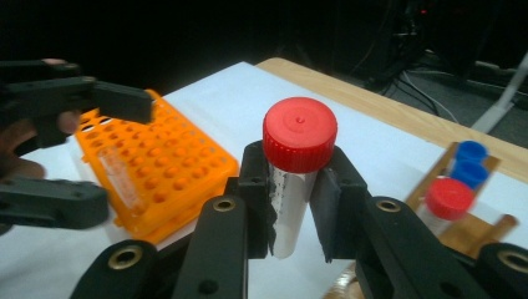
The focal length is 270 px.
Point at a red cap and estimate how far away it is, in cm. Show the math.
Position in the image: (299, 126)
Edge pixels: (300, 97), (300, 172)
Size in the image = 172 − 97 = 75 px
Actual size ≈ 2.2 cm
Depth = focal length × actual size / size in the image = 270 × 2.2 / 75 = 7.9 cm
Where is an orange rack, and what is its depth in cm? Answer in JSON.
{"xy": [162, 167], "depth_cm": 29.0}
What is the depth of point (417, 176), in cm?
31.8
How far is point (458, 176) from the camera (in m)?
0.16
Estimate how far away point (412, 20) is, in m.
1.66
